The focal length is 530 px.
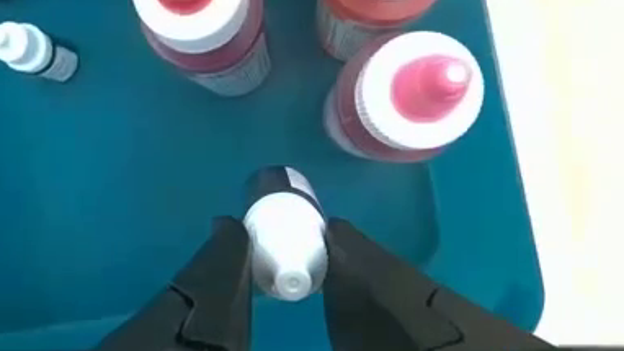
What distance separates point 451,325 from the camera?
0.220ft

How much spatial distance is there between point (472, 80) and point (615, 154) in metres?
0.13

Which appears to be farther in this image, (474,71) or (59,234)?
(59,234)

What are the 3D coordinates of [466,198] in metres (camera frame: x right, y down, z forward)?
(0.053, 0.008, 0.196)

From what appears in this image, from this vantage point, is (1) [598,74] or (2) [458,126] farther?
(1) [598,74]

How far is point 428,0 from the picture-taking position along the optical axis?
0.14 metres

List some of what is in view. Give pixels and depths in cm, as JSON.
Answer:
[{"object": "food coloring", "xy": [347, 18], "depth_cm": 15.3}, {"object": "tiny white-capped bottle", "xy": [283, 242], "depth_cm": 9.9}]

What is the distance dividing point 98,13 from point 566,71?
19.4 cm

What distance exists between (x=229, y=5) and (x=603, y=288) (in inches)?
7.47

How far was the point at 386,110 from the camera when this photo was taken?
0.12 m

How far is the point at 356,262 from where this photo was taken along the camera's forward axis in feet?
0.28

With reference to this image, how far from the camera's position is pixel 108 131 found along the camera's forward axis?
0.22 m

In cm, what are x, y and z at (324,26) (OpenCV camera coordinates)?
(0.4, -5.2, 18.6)

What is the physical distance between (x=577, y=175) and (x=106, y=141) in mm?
193

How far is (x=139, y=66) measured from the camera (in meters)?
0.22

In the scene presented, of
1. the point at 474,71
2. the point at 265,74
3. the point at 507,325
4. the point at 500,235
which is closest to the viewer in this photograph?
the point at 507,325

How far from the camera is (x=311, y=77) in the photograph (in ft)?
0.72

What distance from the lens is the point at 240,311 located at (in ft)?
0.24
